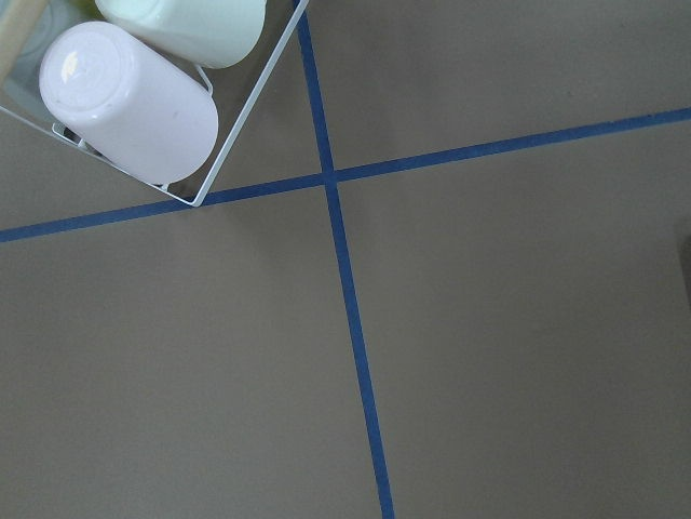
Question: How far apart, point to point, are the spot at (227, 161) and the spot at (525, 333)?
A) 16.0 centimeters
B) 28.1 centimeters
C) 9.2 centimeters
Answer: B)

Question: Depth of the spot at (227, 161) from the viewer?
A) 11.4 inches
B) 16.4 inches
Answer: B)

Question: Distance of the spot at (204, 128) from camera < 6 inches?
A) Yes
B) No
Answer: B)

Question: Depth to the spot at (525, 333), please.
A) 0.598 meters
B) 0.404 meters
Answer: B)

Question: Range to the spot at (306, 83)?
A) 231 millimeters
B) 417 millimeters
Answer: B)

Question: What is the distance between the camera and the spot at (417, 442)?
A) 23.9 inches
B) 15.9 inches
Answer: B)

